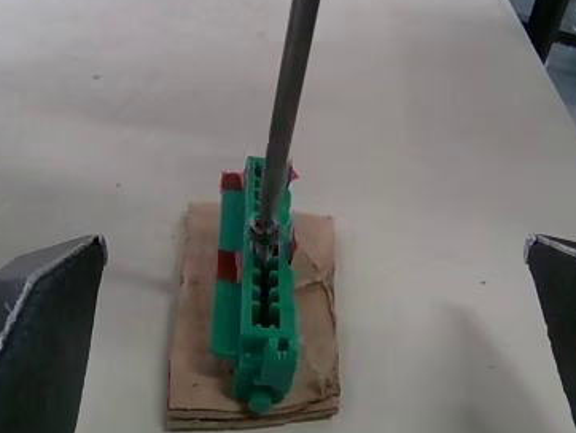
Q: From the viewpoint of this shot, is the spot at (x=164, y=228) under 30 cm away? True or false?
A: true
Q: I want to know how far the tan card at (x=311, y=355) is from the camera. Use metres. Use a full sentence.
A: The estimated depth of the tan card at (x=311, y=355) from the camera is 0.104 m.
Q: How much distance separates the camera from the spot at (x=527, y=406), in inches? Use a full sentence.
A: From where the picture was taken, the spot at (x=527, y=406) is about 4.2 in away.
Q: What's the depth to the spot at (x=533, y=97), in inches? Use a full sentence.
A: Along the camera's viewing axis, the spot at (x=533, y=97) is 7.3 in out.
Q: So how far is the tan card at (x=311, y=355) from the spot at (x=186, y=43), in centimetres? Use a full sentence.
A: The tan card at (x=311, y=355) and the spot at (x=186, y=43) sit about 11.4 cm from each other.
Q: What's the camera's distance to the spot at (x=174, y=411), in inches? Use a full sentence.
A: From where the picture was taken, the spot at (x=174, y=411) is about 3.7 in away.
